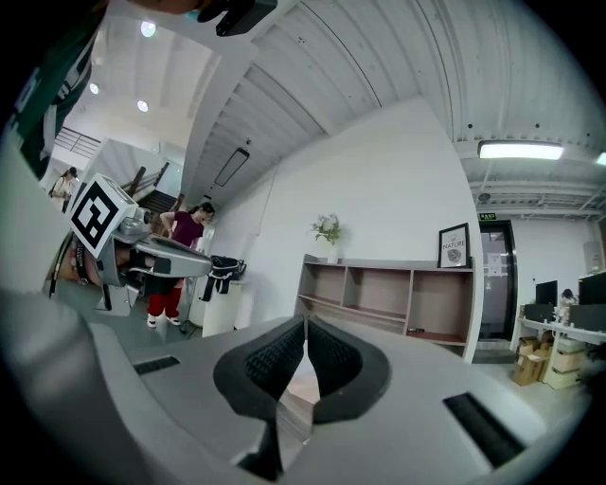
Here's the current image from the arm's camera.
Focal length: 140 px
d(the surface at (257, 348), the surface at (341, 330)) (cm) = 4.9
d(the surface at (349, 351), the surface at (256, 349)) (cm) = 4.7
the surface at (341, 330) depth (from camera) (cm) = 7.7
